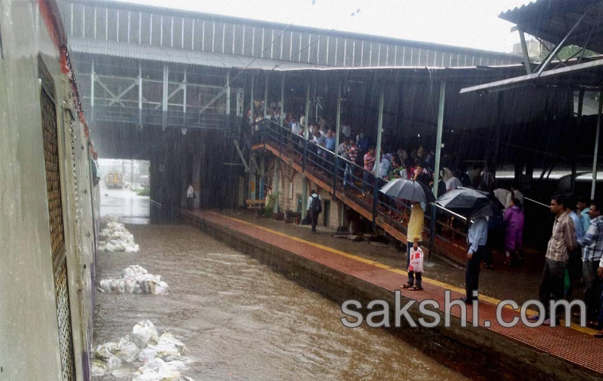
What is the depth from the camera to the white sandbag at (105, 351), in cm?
616.6
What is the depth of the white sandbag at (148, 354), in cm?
621.5
